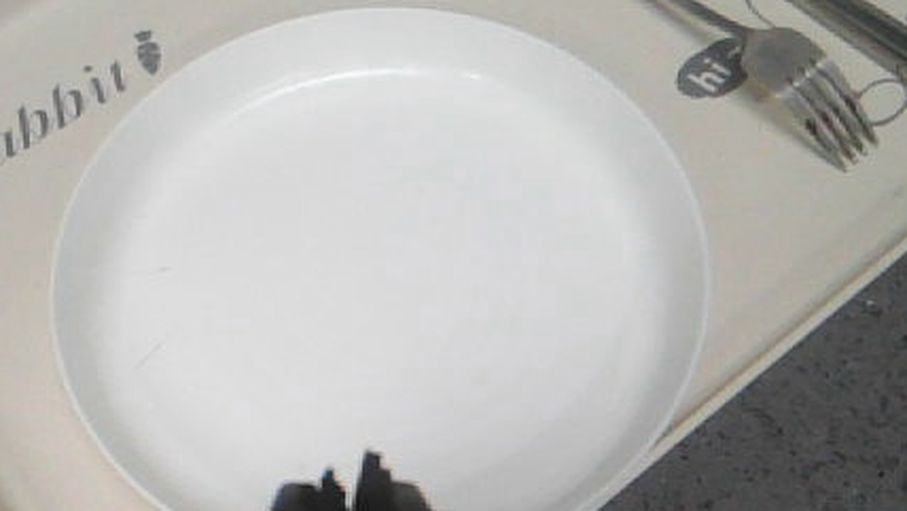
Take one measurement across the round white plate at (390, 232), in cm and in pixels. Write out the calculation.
Real span: about 18.2 cm
Edges: (59, 266), (706, 294)
Span in pixels = sqrt((706 - 59)^2 + (294 - 266)^2) = 648 px
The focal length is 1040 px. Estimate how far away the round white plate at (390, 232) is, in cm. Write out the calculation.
Distance = focal length * real span / span in pixels = 1040 * 18.2 / 648 = 29.2 cm
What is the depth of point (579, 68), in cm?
32.4
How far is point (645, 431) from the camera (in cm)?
26.8
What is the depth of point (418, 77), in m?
0.342
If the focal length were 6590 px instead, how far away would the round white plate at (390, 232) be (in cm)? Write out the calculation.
Distance = focal length * real span / span in pixels = 6590 * 18.2 / 648 = 185.1 cm
